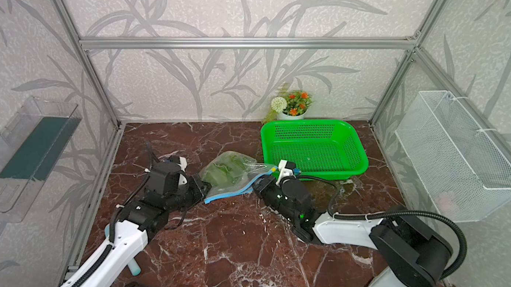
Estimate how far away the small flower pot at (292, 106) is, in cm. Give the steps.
Edge pixels: (288, 92), (297, 120)
True span ≈ 11.8 cm
Span in the image = sqrt((297 - 288)^2 + (120 - 92)^2) = 29 px
Focal length ≈ 270 px
Distance = focal length * true span / span in the image = 270 * 11.8 / 29 = 109.9 cm
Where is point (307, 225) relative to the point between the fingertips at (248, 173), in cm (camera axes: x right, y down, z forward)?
13.6, 10.9, -18.3
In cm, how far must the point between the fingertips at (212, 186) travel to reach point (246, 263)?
27.3
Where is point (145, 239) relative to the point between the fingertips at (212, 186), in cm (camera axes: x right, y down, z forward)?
-11.4, 6.7, -25.1
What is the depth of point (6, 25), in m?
0.682
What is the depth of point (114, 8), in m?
0.888
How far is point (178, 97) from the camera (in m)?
1.170
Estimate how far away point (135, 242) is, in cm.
51.2
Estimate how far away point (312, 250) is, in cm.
86.7
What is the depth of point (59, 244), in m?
0.883
